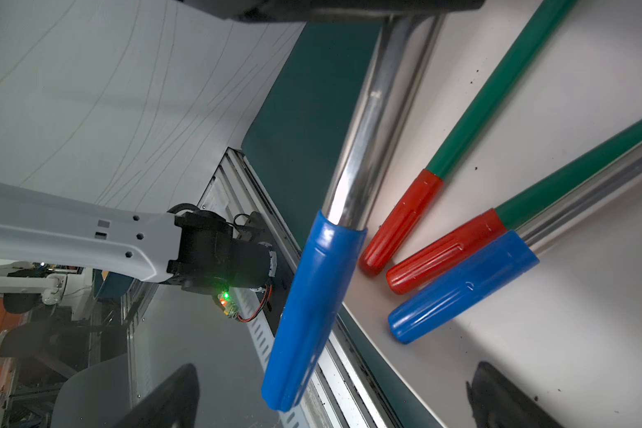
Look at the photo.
Estimate the camera's range to the blue handle at (505, 260).
about 0.184m
Estimate the actual length of the blue handle at (505, 260).
about 0.110m
